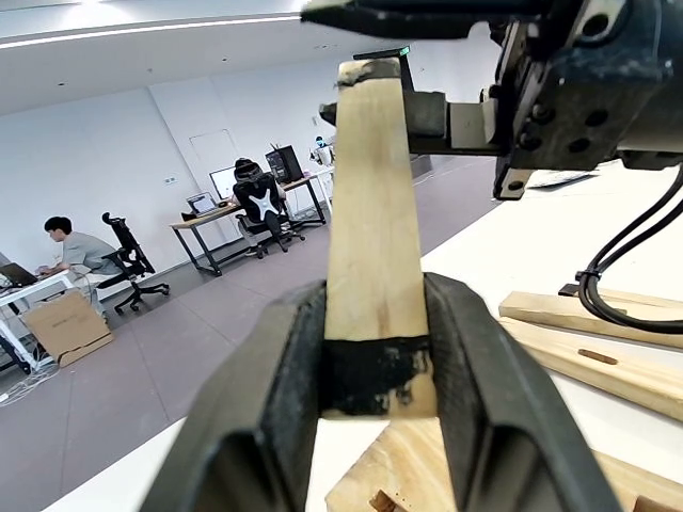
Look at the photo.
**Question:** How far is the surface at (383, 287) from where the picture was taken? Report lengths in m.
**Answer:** Roughly 0.090 m

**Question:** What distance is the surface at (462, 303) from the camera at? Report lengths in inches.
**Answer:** Roughly 2.8 in

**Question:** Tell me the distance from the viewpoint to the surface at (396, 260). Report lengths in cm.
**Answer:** Roughly 9.4 cm

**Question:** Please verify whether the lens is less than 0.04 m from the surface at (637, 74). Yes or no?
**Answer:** No

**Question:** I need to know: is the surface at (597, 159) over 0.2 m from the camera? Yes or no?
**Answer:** No

